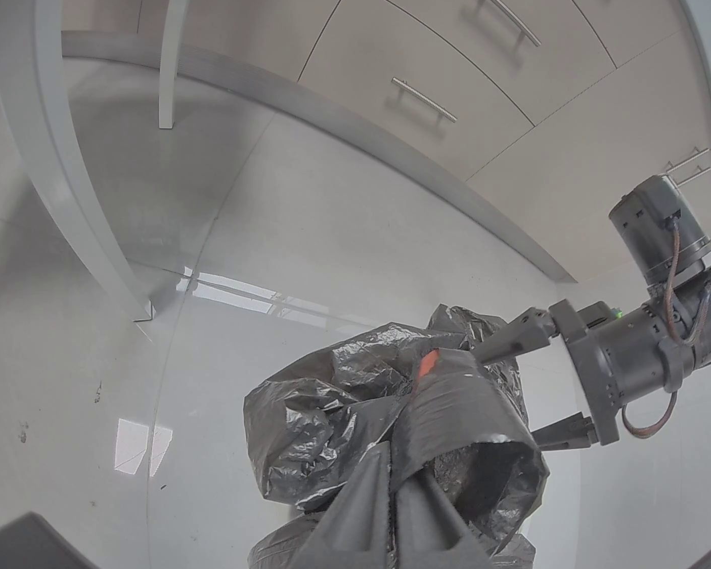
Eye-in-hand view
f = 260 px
<question>Is it more than 20 cm from the camera to the point at <338, 209>?
(1) Yes (2) No</question>
<answer>(1)</answer>
<question>Estimate how far from the lens the point at <195, 523> is.
(1) 46.9 cm (2) 21.5 cm (3) 9.8 cm (4) 102.3 cm</question>
<answer>(2)</answer>
<question>the point at <368, 242> further than 80 cm from cam
(1) No (2) Yes</question>
<answer>(1)</answer>
<question>the depth at the point at <244, 138>?
(1) 49.4 cm (2) 166.2 cm (3) 74.1 cm (4) 111.0 cm</question>
<answer>(1)</answer>
<question>I'd like the distance from the camera to the point at <412, 105>.
(1) 47.8 cm (2) 96.7 cm (3) 23.6 cm</question>
<answer>(1)</answer>
<question>Could you tell me how far apart the point at <195, 523> and the point at <244, 138> really are?
(1) 64.9 cm (2) 116.0 cm</question>
<answer>(1)</answer>
<question>What's the spatial distance between the point at <601, 464> and the point at <380, 256>?
(1) 107.7 cm (2) 71.9 cm</question>
<answer>(1)</answer>
<question>i need the depth for the point at <380, 256>
(1) 34.6 cm (2) 53.7 cm</question>
<answer>(2)</answer>
